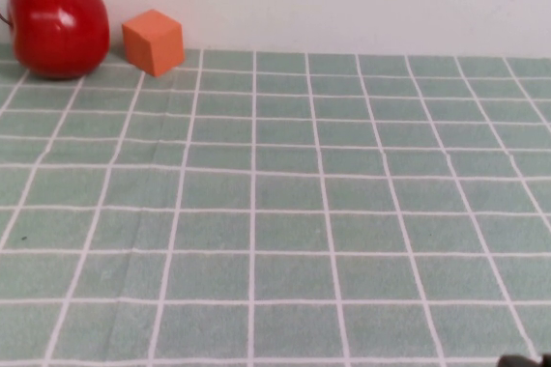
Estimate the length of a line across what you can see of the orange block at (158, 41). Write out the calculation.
True size ≈ 4.9 cm
Opposite edges: (125, 46), (181, 39)
Size in the image = √((181 - 125)² + (46 - 39)²) = 56 px
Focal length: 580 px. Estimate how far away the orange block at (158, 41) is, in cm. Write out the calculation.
Depth = focal length × true size / size in the image = 580 × 4.9 / 56 = 50.8 cm
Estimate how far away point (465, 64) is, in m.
0.576
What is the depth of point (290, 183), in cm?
41.1
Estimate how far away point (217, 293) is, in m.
0.327
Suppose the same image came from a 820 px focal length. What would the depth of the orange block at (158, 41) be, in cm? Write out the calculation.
Depth = focal length × true size / size in the image = 820 × 4.9 / 56 = 71.8 cm
